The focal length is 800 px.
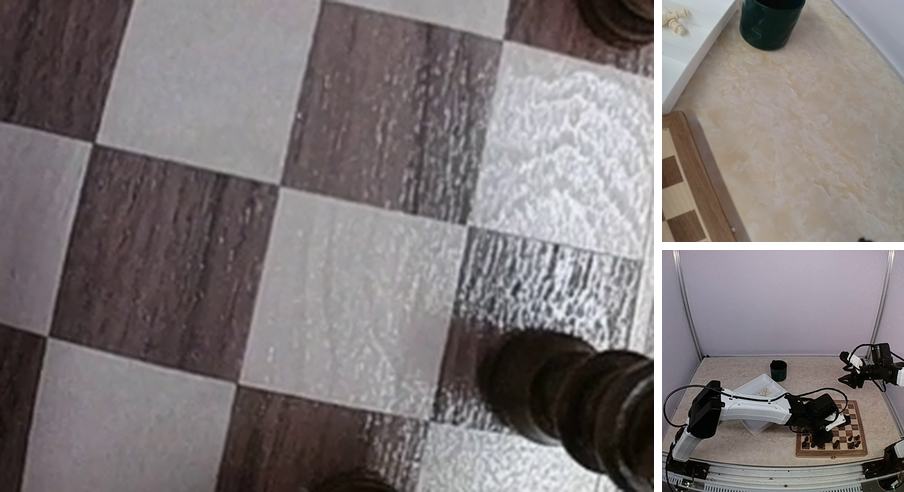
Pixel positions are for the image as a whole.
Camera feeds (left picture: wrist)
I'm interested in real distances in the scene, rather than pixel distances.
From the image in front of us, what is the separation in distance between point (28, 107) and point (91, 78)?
1.1cm

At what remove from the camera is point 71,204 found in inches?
4.67

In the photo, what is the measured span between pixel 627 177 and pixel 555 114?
0.016 meters

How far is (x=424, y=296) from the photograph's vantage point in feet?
0.396

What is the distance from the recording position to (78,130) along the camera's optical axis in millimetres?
119

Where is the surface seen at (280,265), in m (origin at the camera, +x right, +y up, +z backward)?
(-0.007, -0.003, -0.120)

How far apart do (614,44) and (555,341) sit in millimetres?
50

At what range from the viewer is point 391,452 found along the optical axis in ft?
0.392

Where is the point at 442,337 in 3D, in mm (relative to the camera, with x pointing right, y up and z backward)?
(18, -14, -121)

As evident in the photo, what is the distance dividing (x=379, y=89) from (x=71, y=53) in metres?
0.049

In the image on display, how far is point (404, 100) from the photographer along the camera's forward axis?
122mm

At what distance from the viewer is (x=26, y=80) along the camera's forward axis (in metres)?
0.119

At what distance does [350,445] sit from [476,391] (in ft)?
0.069

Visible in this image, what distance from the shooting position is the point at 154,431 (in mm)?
118

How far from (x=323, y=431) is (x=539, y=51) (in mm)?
69

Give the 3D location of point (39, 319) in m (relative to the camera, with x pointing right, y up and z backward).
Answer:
(-0.044, -0.012, -0.118)

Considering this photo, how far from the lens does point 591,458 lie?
8.6cm

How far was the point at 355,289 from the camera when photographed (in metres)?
0.120
